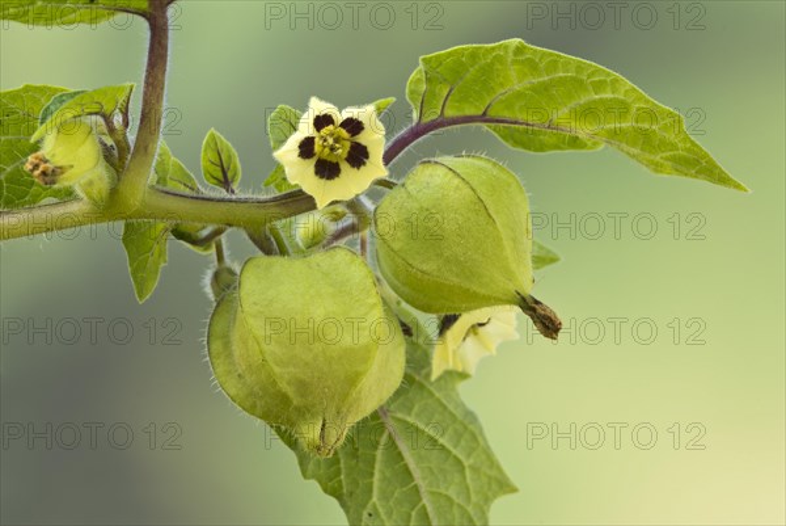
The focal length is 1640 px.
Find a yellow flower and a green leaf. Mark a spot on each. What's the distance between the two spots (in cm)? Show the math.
Yellow flower: pixel (334, 151), depth ≈ 25.3 cm
Green leaf: pixel (554, 108), depth ≈ 26.4 cm
Gap in the image plane ≈ 3.6 cm
Depth gap = 26.4 − 25.3 = 1.1 cm
Straight-line distance = √(gap in the image plane² + depth gap²) = √(3.6² + 1.1²) = 3.8 cm
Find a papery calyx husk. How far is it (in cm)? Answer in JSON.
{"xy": [307, 345], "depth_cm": 23.6}
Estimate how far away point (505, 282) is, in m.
0.25
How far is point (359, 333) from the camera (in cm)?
23.8
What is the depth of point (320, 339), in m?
0.24
